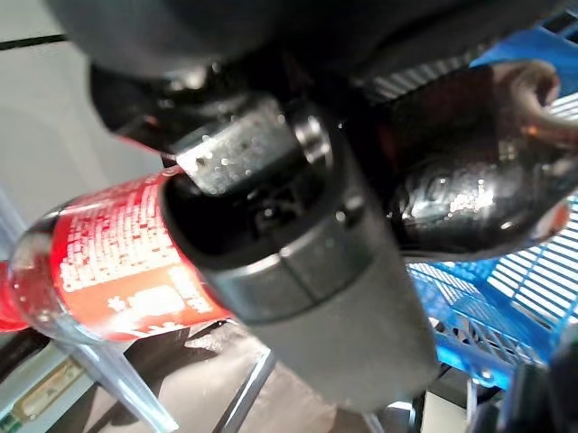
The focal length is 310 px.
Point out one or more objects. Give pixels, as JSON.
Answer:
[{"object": "bottle", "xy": [113, 264]}]

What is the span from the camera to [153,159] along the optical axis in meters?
0.70

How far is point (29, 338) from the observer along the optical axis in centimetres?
46.5

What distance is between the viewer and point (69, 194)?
58.1cm

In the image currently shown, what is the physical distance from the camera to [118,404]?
490mm

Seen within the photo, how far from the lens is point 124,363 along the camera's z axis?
0.51m

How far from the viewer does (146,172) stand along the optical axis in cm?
67.7

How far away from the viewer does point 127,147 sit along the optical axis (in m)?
0.68
